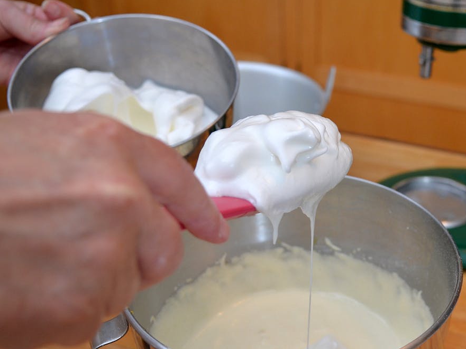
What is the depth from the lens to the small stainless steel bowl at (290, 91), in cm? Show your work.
Edges: (237, 91), (330, 97)
Actual size across the view ~ 16.5 cm
Size in pixels = sqrt((330 - 237)**2 + (97 - 91)**2) = 93 px
Focal length ~ 600 px
Distance = focal length * actual size / size in pixels = 600 * 16.5 / 93 = 106.5 cm
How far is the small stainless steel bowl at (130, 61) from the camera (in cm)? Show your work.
Edges: (17, 65), (239, 79)
Actual size across the view ~ 33.4 cm
Size in pixels = sqrt((239 - 17)**2 + (79 - 65)**2) = 222 px
Distance = focal length * actual size / size in pixels = 600 * 33.4 / 222 = 90.3 cm
